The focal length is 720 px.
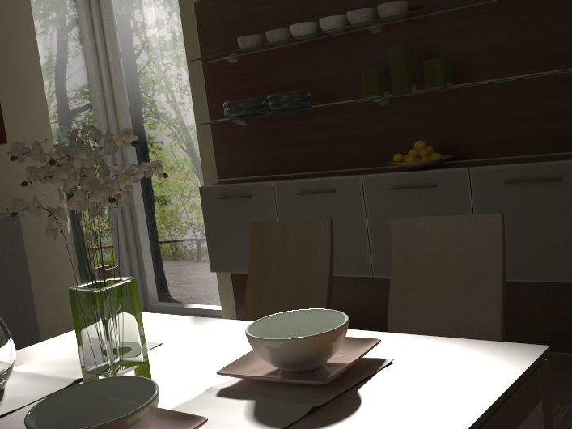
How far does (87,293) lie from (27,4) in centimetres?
411

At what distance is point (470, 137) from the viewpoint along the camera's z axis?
384 cm

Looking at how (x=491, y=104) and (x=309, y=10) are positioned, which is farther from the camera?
(x=309, y=10)

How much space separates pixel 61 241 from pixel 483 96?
3.16 metres

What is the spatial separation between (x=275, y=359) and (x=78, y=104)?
4.46m

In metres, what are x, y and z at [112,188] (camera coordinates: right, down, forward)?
(-0.36, -0.06, 1.51)

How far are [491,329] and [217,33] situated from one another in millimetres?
3315

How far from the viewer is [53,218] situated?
1617 mm

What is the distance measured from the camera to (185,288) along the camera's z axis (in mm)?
5611

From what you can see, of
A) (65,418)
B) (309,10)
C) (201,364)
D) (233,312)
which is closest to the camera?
(65,418)

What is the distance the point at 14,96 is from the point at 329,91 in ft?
7.33

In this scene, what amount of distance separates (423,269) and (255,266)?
66 cm

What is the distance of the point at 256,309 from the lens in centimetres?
253

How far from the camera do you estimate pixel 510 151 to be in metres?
3.72

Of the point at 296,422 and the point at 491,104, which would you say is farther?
the point at 491,104

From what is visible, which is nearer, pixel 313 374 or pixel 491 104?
pixel 313 374

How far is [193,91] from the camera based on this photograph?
5.05 m

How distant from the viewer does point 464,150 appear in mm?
3870

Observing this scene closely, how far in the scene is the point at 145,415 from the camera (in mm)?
1220

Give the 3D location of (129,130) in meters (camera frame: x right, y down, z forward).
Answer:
(-0.33, -0.18, 1.54)

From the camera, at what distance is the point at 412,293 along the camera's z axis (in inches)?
85.8

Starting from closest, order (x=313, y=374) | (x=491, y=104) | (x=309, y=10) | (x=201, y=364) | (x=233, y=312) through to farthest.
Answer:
1. (x=313, y=374)
2. (x=201, y=364)
3. (x=491, y=104)
4. (x=309, y=10)
5. (x=233, y=312)

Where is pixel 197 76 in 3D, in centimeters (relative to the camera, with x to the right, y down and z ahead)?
(-62, -96, 500)
